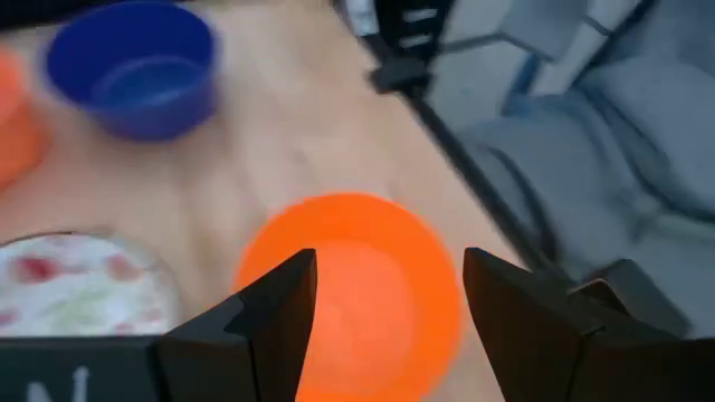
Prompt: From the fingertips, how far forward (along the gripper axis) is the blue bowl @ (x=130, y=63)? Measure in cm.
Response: 20.7 cm

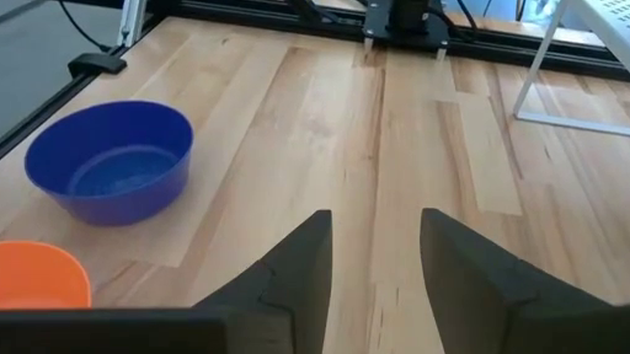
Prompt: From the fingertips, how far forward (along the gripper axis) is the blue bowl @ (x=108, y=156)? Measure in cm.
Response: 24.2 cm

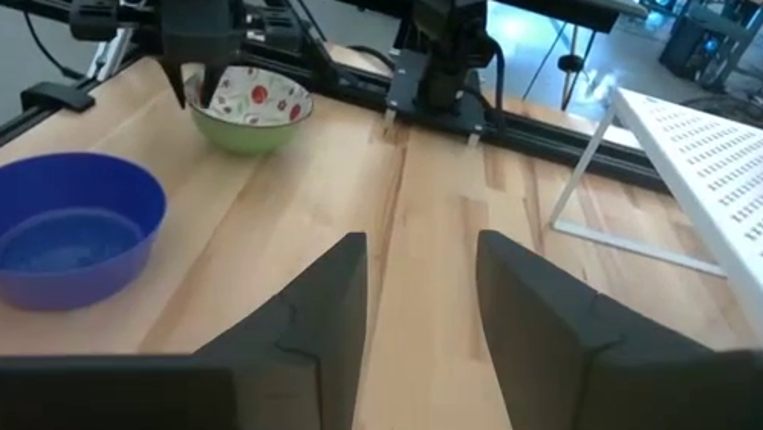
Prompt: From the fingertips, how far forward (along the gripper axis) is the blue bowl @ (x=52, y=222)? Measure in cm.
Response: 22.1 cm

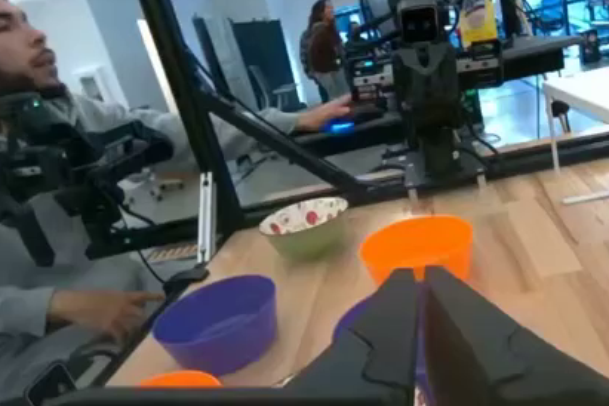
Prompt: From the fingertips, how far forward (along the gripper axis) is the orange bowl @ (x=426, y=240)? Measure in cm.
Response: 38.4 cm

